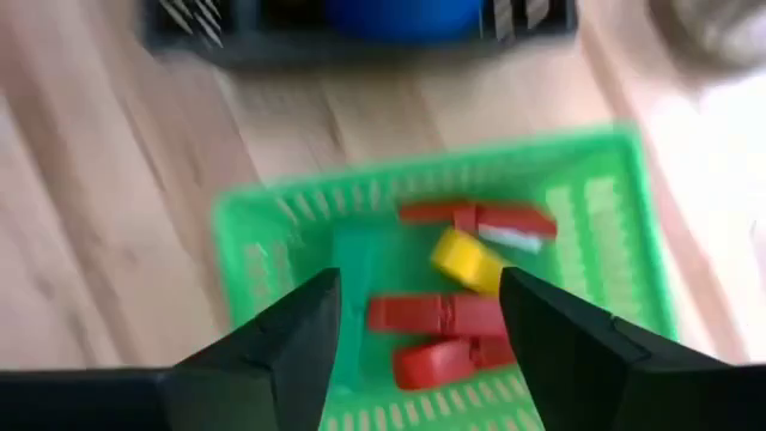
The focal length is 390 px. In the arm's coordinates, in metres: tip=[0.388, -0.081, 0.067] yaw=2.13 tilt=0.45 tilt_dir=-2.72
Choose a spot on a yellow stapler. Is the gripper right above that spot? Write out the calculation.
Yellow stapler: pixel (466, 260)
Spot straight below the gripper: (403, 268)
Error right in the image ≈ 0.027 m
Error up in the image ≈ 0.004 m
Image right, in the arm's axes = (cos(yaw), sin(yaw)) = (cos(2.13), sin(2.13)) = (-0.531, 0.848)
Image up, in the arm's axes = (-sin(yaw), cos(yaw)) = (-0.848, -0.531)
Move = error right * image right + error up * image up = 0.027 * (-0.531, 0.848) + 0.004 * (-0.848, -0.531) = (-0.018, 0.021) m
Target = tip + move = (0.388, -0.081) + (-0.018, 0.021) = (0.370, -0.060) m
Length of the move = sqrt((-0.018)^2 + 0.021^2) = 0.028 m
Lined up (within 0.02 m)? 0.028 >= 0.02, so no
